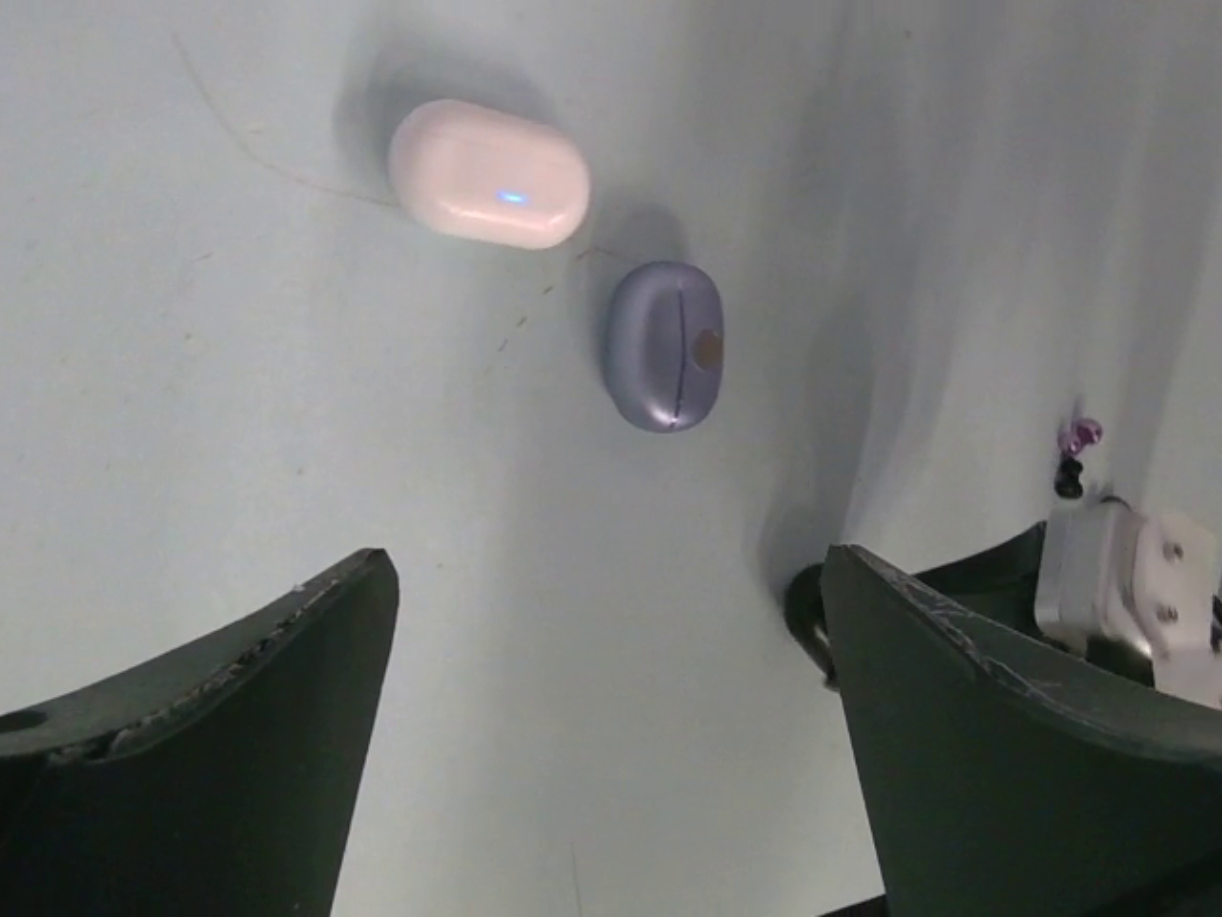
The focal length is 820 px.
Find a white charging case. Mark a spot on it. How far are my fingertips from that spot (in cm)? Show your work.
Where the fingertips would meet: at (607, 565), depth ≈ 14.9 cm
White charging case: at (489, 170), depth ≈ 24.7 cm
Ahead = object depth − fingertip depth = 24.7 − 14.9 = 9.8 cm
Right of the fingertips ≈ -3.7 cm
Down from the fingertips ≈ -10.6 cm
Straight-line distance = √(ahead² + right² + down²) = √(9.8² + (-3.7)² + (-10.6)²) = 14.9 cm
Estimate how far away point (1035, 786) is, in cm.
7.2
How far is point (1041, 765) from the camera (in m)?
0.07
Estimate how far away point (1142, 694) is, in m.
0.08
